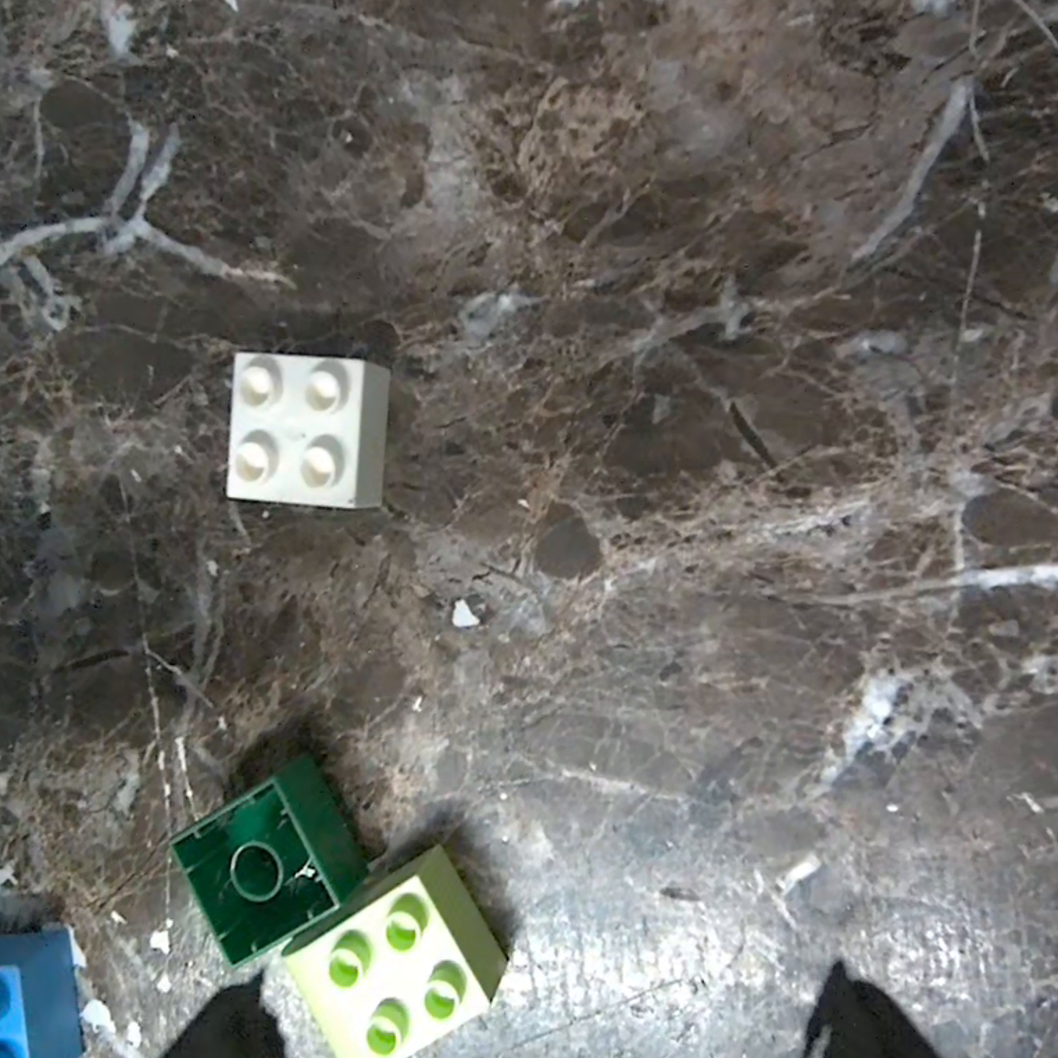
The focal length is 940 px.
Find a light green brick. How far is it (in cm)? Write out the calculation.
Position in the image: (396, 969)
Opposite edges: (314, 1017), (481, 917)
Apparent span = √((481 − 314)² + (1017 − 917)²) = 195 px
Real span ≈ 4.4 cm
Depth = focal length × real span / apparent span = 940 × 4.4 / 195 = 21.2 cm
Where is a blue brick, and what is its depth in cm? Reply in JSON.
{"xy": [25, 1028], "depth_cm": 23.1}
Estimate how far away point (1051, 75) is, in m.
0.20
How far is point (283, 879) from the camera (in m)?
0.21
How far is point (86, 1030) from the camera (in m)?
0.25
